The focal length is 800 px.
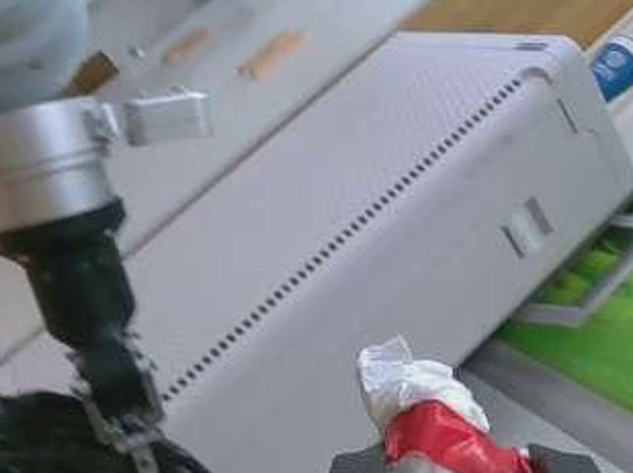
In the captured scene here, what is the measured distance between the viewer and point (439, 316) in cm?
116.1

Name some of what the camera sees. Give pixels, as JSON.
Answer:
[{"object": "wrapper", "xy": [449, 463]}]

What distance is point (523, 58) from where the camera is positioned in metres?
1.185

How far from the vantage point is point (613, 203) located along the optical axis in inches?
47.91

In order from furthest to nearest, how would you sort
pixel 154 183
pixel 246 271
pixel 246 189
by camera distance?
1. pixel 154 183
2. pixel 246 189
3. pixel 246 271

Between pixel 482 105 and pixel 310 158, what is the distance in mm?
343

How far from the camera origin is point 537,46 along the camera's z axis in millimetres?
1185

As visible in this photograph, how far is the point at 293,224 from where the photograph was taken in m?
1.213

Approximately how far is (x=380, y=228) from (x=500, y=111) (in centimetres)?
24.6

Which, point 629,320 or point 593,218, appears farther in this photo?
point 629,320

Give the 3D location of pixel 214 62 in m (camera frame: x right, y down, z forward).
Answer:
(-0.272, -0.475, 2.289)

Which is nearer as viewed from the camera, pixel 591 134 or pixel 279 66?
pixel 591 134

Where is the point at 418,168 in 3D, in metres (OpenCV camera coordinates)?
(0.145, -0.094, 1.121)

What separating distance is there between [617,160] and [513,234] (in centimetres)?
21.9

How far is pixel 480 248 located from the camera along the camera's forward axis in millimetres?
1162

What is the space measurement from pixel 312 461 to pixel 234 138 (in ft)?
2.522

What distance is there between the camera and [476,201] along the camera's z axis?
3.732 ft

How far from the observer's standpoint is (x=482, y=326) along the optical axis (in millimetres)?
1200
